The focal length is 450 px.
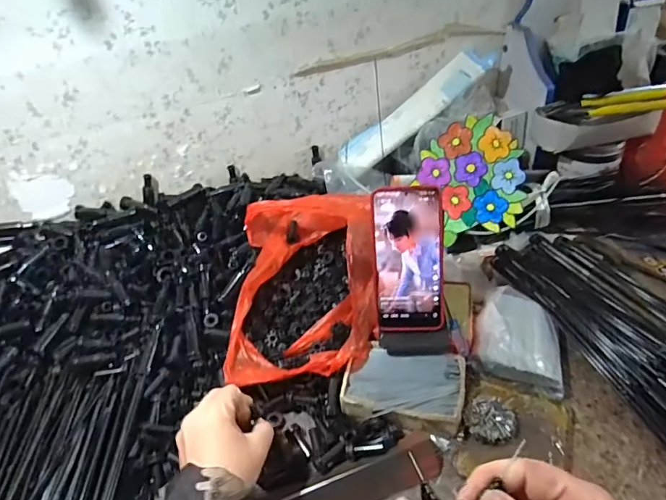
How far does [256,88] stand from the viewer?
2.381 feet

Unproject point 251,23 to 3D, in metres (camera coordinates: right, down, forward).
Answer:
(-0.121, -0.335, 0.668)

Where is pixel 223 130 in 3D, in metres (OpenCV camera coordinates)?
(-0.182, -0.198, 0.749)

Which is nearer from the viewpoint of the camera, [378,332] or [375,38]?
[378,332]

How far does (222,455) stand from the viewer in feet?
1.220

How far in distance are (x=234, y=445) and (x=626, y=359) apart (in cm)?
43.2

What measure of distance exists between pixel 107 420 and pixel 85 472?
55 millimetres

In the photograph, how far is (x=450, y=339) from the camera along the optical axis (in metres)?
0.518

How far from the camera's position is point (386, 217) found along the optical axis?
1.649ft

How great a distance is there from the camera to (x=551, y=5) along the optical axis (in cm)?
79.6

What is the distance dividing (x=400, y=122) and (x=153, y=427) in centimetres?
61.2

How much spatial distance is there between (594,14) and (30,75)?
35.67 inches

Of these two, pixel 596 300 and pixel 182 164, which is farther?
pixel 182 164

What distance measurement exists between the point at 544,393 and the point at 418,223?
9.16 inches

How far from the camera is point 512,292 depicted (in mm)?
571

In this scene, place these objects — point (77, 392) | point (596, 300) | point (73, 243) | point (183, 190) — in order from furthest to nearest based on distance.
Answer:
point (183, 190) > point (73, 243) > point (596, 300) > point (77, 392)

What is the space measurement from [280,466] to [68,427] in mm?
244

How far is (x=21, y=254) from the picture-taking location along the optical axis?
0.690 metres

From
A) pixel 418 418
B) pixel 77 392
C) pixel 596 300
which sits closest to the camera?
pixel 418 418

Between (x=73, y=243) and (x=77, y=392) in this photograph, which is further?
(x=73, y=243)

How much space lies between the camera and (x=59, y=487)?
1.487 feet

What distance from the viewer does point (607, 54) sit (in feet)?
2.541

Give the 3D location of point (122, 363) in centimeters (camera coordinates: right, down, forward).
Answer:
(-25.8, 13.9, 55.6)
